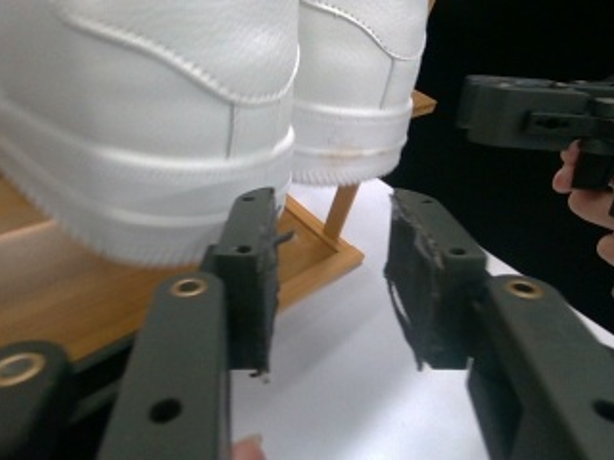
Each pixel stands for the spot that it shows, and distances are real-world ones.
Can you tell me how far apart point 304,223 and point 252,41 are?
0.359 metres

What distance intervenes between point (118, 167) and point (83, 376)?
2.95 inches

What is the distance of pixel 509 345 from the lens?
0.063m

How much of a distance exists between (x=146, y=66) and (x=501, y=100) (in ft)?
0.531

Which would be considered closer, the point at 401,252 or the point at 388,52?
the point at 401,252

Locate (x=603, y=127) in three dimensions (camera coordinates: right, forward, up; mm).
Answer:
(136, 190, 47)

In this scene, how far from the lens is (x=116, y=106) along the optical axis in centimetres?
11.4

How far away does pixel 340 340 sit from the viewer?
0.374 meters

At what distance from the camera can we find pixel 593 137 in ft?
0.641

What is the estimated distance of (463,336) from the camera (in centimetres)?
8.5

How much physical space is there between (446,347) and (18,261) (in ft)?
1.219

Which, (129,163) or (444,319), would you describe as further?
(129,163)

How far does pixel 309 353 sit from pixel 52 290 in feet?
0.707

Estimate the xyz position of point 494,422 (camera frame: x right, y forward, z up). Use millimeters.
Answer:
(32, 71, -33)

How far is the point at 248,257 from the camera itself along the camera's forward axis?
0.258ft

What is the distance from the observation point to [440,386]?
365 millimetres

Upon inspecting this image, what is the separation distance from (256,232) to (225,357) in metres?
0.031

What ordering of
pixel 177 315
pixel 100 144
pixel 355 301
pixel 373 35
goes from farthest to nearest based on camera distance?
pixel 355 301 → pixel 373 35 → pixel 100 144 → pixel 177 315

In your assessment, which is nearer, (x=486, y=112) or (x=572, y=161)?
(x=486, y=112)

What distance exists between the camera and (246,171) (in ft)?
0.460

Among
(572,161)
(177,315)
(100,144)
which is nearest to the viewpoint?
(177,315)

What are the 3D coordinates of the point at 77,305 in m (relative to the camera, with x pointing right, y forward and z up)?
(-0.182, 0.327, -0.060)

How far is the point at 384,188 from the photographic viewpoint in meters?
0.599
